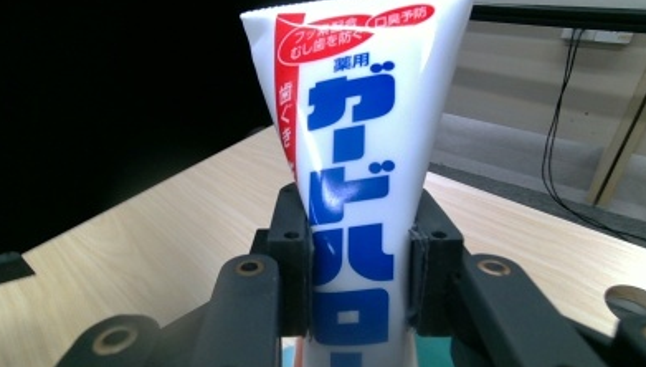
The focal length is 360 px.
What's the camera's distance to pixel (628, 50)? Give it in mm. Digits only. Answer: 1031
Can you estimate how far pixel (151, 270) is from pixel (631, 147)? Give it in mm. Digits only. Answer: 1422
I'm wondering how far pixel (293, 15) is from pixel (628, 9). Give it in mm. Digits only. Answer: 976
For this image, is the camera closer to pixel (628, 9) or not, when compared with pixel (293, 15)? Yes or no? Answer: No
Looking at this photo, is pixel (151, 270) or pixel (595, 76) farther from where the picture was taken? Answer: pixel (595, 76)
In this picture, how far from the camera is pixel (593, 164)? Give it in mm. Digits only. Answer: 1265
